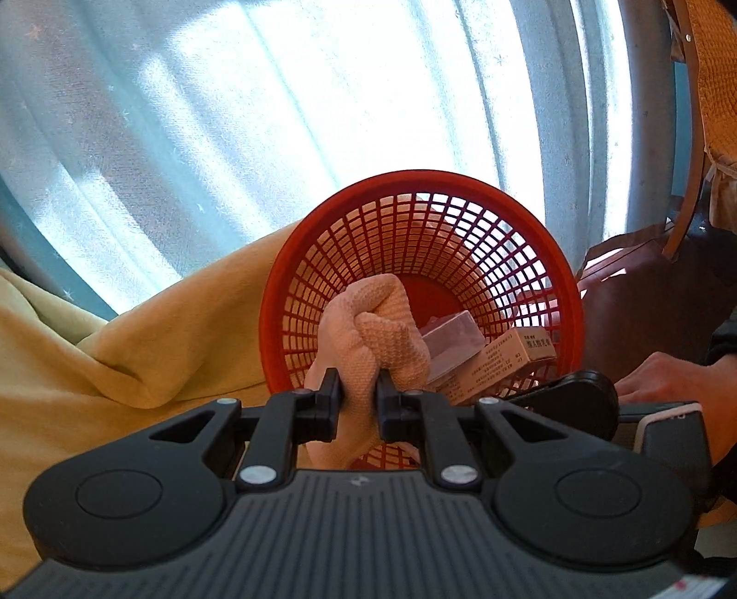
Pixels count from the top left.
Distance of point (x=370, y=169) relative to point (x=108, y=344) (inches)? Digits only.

19.2

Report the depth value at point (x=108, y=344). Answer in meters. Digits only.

0.402

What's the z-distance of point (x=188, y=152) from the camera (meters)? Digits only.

0.446

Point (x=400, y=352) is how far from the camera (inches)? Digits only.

5.2

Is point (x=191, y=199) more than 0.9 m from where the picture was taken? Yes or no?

No

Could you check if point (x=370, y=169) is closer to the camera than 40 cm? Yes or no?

No

